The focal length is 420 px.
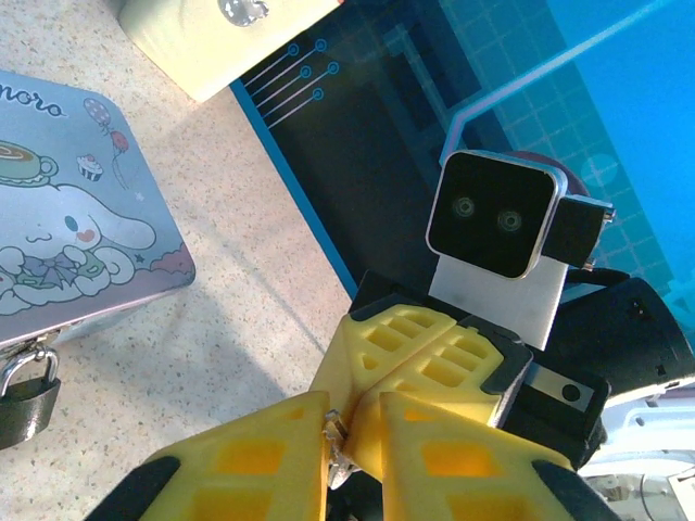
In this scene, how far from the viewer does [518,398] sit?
0.158m

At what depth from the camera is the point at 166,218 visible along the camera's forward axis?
258 millimetres

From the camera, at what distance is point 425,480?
0.058 metres

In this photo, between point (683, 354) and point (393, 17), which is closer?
point (683, 354)

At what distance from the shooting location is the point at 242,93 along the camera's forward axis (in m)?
0.641

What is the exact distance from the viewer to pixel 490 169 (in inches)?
6.04

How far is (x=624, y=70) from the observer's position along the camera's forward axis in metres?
0.525

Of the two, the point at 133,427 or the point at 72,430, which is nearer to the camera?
the point at 72,430

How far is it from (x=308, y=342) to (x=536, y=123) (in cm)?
41.9

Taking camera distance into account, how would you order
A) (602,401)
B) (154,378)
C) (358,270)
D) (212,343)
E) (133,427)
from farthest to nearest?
(358,270) → (212,343) → (154,378) → (133,427) → (602,401)

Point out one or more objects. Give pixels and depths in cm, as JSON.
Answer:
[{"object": "tin box", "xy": [76, 217], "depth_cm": 20.4}, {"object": "padlock", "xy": [24, 396], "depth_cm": 19.4}]

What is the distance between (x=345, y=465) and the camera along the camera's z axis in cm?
9.6

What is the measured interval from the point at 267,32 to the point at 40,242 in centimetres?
35.2

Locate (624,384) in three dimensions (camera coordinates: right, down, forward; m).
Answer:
(0.133, 0.060, 0.200)

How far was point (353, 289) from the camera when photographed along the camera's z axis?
0.681m

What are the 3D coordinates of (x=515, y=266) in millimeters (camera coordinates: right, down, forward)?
(62, 2, 156)

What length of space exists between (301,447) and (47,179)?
20.1 cm

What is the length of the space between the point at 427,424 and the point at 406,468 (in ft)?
0.045
